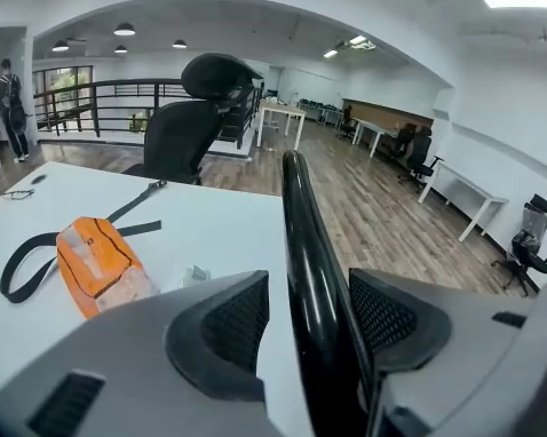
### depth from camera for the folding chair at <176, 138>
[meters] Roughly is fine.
0.4 metres

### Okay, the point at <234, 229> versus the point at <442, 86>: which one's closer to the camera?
the point at <234, 229>

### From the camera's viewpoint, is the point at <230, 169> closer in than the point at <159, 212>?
no

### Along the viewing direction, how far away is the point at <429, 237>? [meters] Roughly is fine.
1.5 metres

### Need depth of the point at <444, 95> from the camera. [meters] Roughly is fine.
1.7 metres

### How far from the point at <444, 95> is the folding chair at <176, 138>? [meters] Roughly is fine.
4.1 metres

